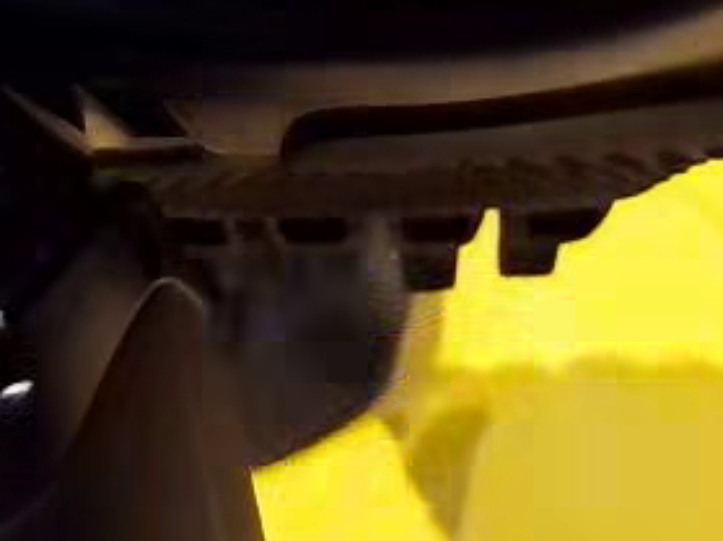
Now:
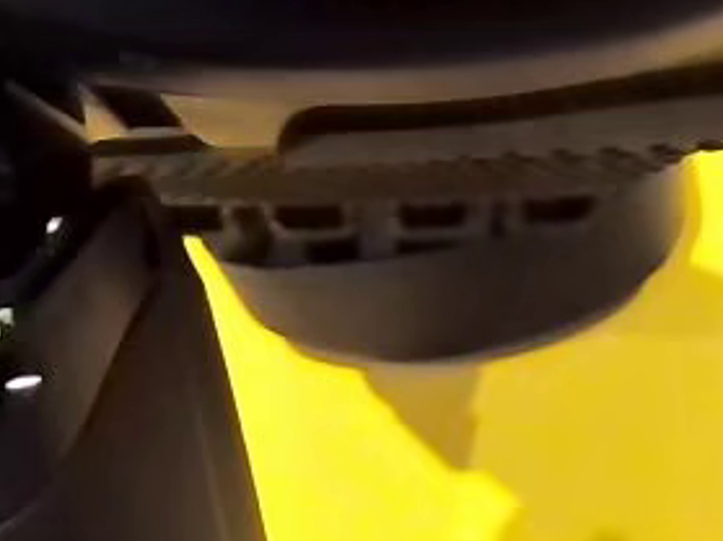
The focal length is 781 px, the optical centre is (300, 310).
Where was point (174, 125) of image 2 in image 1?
on the gripper
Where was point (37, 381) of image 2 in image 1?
on the gripper
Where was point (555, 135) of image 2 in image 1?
on the gripper
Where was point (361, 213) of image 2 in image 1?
on the gripper
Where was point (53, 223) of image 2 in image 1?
on the gripper
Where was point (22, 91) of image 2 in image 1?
on the gripper
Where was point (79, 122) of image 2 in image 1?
on the gripper
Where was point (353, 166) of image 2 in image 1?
on the gripper
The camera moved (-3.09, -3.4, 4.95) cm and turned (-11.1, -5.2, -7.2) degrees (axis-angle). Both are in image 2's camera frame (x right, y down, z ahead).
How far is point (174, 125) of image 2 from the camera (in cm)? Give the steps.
Match in image 1: it moves with the camera, so can't triangulate
Depth ≈ 6.6 cm
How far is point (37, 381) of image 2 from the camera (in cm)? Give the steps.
Match in image 1: it moves with the camera, so can't triangulate
Depth ≈ 4.9 cm
